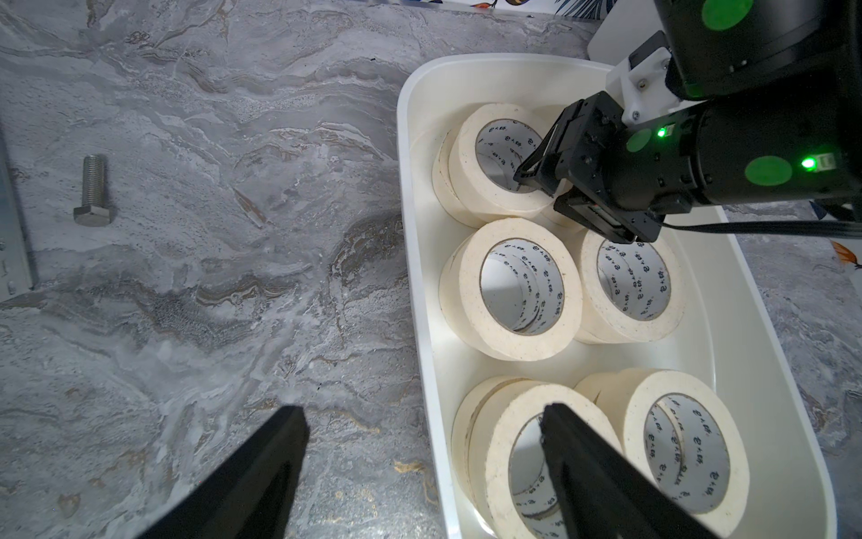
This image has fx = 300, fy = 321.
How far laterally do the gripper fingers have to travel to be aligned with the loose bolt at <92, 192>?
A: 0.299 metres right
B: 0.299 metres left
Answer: B
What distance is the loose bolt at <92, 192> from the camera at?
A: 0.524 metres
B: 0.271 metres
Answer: B
